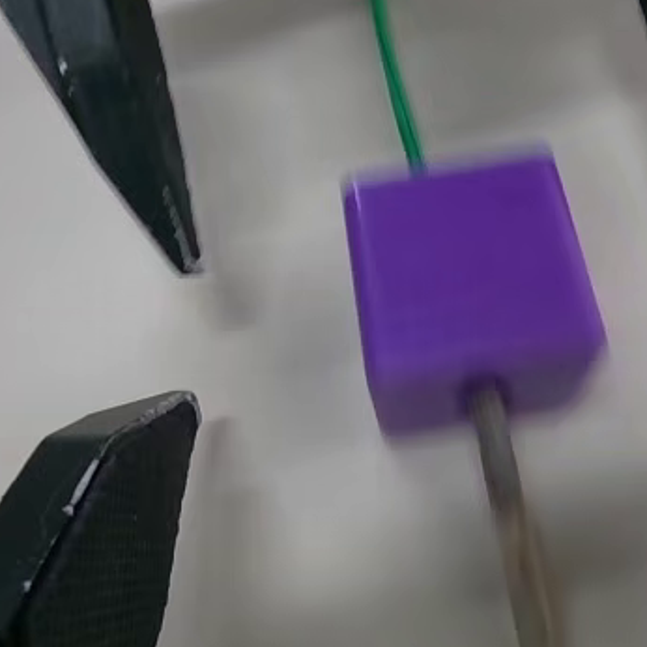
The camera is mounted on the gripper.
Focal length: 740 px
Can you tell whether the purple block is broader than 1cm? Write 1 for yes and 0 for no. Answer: 1
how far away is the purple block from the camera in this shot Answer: 9.3cm.
